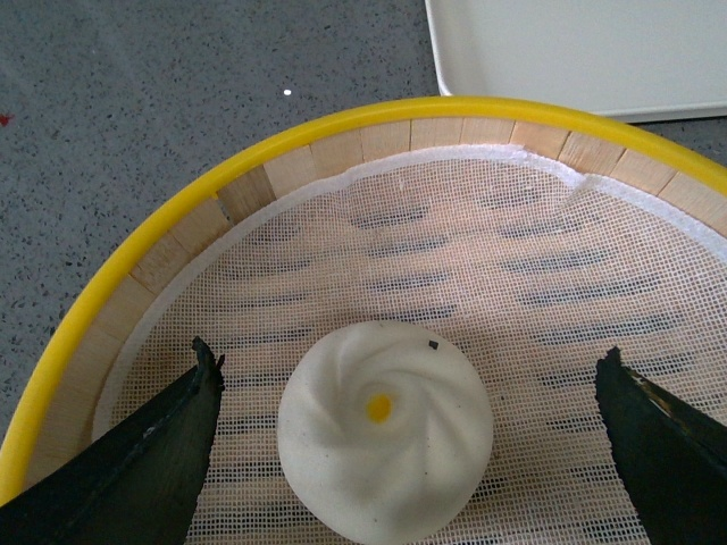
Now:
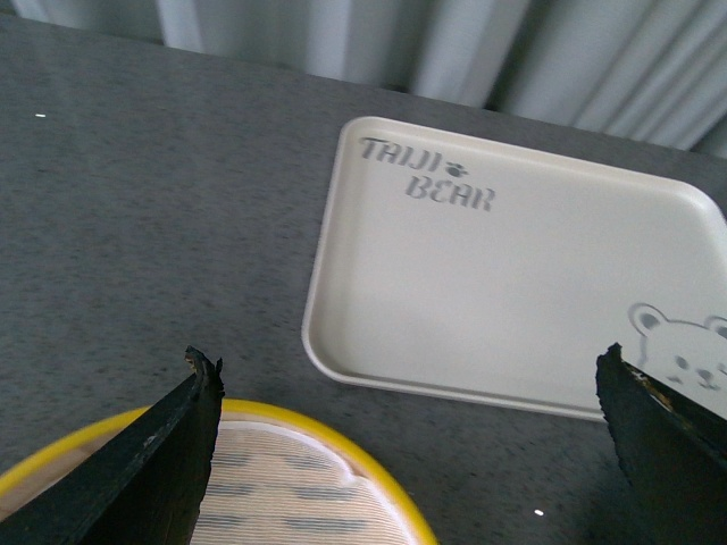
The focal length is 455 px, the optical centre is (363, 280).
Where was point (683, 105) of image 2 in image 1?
out of view
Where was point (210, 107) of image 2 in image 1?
out of view
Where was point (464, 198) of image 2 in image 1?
out of view
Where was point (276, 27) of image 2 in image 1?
out of view
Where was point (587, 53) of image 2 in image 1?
out of view
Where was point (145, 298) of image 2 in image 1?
[246, 104]
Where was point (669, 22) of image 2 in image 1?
out of view
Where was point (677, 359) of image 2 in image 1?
out of view
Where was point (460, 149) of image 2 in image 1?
out of view
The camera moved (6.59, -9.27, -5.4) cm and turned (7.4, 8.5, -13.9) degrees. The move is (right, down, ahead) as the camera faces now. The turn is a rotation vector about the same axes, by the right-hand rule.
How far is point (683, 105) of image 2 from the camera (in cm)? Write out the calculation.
Match in image 1: out of view, so can't triangulate
Estimated depth ≈ 46.1 cm
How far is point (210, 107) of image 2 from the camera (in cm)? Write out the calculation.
Match in image 1: out of view, so can't triangulate
Estimated depth ≈ 42.8 cm
